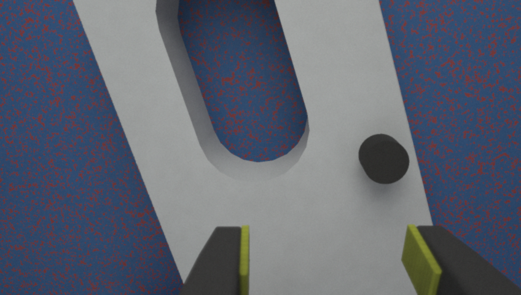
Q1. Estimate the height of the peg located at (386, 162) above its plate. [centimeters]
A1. 1.4 centimetres.

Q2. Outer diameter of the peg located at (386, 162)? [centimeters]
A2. 1.9 centimetres.

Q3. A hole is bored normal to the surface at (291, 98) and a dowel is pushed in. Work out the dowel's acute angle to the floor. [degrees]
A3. 90°.

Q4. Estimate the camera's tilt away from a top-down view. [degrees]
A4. 15°.

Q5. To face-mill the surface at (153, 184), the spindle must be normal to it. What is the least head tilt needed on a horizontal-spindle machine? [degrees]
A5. 90°.

